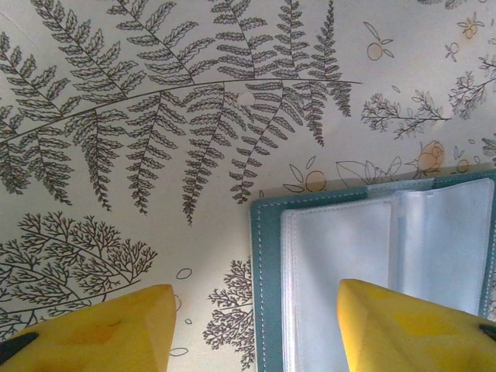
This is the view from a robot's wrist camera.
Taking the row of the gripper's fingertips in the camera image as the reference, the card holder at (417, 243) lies above it.
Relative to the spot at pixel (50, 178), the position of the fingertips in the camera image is lower.
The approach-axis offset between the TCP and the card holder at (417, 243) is 5.6 centimeters.
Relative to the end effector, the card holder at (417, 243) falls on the right.
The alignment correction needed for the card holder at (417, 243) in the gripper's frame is 8.3 centimeters right and 2.1 centimeters down.
